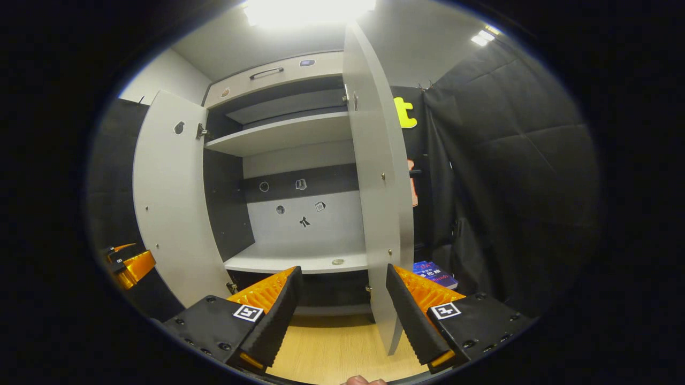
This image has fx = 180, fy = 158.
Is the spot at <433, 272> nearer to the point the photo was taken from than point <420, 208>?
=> yes
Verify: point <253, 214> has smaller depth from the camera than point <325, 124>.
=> no
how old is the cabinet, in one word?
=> Unknown
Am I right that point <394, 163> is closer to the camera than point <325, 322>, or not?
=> yes
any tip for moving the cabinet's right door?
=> Swing it gently along its hinge arc rather than pulling it straight.
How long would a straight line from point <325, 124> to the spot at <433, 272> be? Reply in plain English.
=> Roughly 0.760 m in a straight line.
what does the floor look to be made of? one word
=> Wood
